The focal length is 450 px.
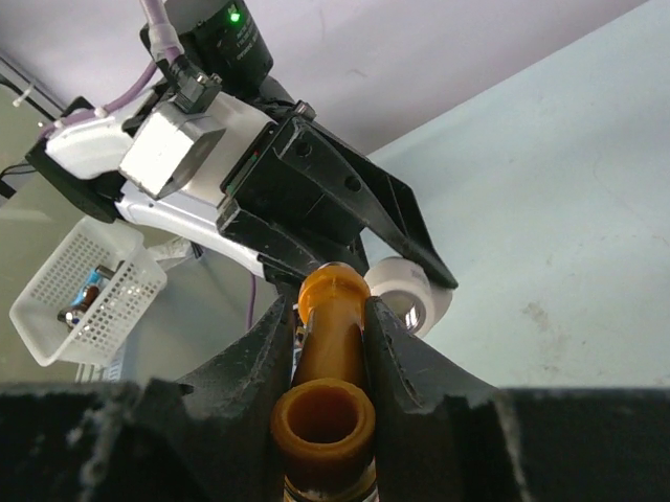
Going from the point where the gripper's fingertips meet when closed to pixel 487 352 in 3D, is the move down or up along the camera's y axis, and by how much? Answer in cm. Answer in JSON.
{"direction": "down", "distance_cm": 9.2}

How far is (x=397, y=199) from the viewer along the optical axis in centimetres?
28.9

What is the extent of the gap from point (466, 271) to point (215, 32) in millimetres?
405

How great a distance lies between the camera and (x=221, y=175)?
24.8cm

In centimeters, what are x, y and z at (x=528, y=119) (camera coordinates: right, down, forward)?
(27.7, -18.8, 64.4)

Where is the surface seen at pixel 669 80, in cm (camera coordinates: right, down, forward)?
(42.2, -21.6, 56.5)

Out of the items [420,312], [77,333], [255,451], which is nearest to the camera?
[255,451]

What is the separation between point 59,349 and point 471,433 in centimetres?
82.4

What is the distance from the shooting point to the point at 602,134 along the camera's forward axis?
569mm

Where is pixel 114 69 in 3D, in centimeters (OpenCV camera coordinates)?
(-32.6, -26.9, 65.9)

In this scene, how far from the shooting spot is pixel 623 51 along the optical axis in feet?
2.063

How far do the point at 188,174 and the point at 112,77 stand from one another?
0.551 meters

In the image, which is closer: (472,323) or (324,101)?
(472,323)

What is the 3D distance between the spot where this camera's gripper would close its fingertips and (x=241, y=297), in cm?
59.9

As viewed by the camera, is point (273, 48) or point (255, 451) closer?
point (255, 451)

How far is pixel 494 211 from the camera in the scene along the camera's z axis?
1.910 feet

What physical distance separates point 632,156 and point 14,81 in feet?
2.726

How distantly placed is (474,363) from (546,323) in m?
0.086

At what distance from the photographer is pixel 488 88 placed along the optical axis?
0.724 m

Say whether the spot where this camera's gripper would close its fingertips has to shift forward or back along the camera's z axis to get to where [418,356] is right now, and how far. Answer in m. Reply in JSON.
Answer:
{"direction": "back", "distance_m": 0.056}

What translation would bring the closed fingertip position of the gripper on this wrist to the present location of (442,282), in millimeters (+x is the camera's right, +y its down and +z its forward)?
(61, 0, 101)

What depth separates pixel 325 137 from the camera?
0.235 m

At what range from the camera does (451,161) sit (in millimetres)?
671

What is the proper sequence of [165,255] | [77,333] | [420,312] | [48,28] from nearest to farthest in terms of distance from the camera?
[420,312], [48,28], [77,333], [165,255]

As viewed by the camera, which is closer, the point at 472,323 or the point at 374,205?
the point at 374,205

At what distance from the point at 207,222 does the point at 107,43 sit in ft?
1.104

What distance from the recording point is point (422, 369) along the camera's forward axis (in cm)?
8.6
